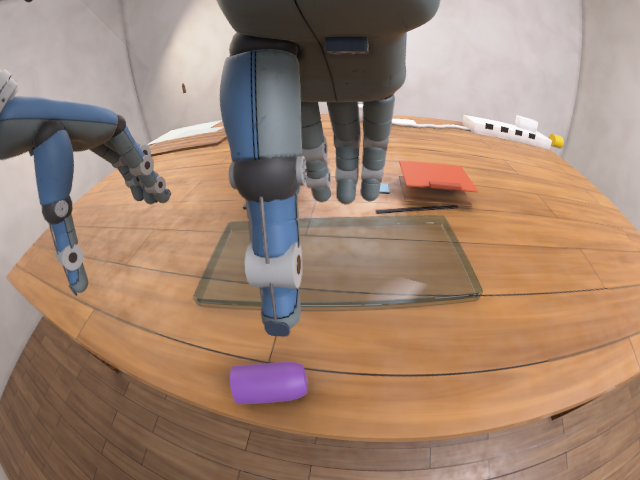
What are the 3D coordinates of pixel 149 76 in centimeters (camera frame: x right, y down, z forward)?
(-182.4, -174.9, 186.0)

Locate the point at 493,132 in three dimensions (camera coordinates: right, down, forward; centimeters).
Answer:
(82.1, -50.9, 92.1)

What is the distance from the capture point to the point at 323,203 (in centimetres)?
53.2

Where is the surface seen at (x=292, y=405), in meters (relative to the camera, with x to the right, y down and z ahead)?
(-0.030, 0.179, 0.232)

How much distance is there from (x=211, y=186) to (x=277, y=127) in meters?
0.61

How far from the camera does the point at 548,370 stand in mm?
204

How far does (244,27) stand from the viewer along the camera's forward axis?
83 millimetres

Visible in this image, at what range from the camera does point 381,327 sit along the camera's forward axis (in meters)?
0.30

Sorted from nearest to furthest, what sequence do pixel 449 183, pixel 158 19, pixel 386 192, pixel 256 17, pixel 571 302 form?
1. pixel 256 17
2. pixel 571 302
3. pixel 449 183
4. pixel 386 192
5. pixel 158 19

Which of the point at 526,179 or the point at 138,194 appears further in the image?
the point at 526,179

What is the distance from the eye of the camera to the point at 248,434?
756 mm

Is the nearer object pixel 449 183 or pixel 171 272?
pixel 171 272

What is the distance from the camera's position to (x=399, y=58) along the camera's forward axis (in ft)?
0.40

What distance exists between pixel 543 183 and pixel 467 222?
478mm

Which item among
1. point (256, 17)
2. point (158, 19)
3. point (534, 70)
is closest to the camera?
point (256, 17)

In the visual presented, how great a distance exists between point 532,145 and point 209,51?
2.58m

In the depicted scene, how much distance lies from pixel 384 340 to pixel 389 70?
0.920 ft

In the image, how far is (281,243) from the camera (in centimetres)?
13.8

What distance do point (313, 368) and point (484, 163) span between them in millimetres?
798

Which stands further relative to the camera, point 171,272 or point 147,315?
point 171,272

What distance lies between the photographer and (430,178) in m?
0.50

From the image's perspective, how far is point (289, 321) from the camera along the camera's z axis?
5.96 inches

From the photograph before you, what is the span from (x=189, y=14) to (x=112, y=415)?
3.05 meters
